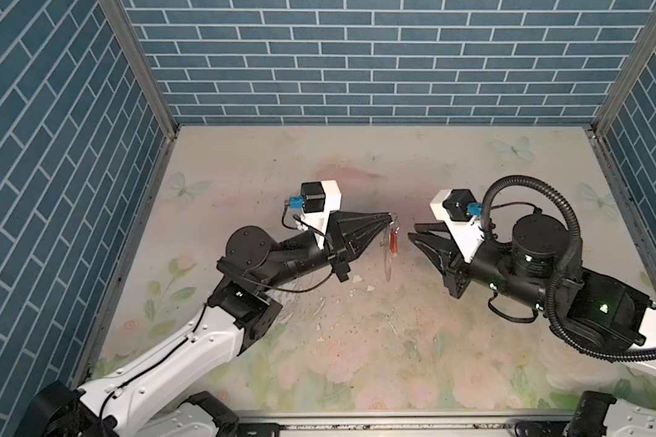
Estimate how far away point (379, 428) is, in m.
0.787
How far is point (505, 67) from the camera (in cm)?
112.3
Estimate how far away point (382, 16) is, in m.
1.013
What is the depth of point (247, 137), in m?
1.215
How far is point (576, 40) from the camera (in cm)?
106.8
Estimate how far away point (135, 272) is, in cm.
96.1
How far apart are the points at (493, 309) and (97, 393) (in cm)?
44.6
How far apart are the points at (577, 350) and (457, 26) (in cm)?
75.8
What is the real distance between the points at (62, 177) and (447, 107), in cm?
89.0
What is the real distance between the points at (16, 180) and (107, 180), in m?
0.257
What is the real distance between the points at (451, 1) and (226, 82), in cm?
59.1
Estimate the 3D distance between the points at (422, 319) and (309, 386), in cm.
24.5
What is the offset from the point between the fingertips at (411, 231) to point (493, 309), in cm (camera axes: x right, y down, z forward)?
9.7, 8.8, -7.7
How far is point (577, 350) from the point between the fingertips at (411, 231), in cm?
25.7
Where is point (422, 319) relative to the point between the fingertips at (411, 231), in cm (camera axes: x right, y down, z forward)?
4.3, 20.9, 24.1
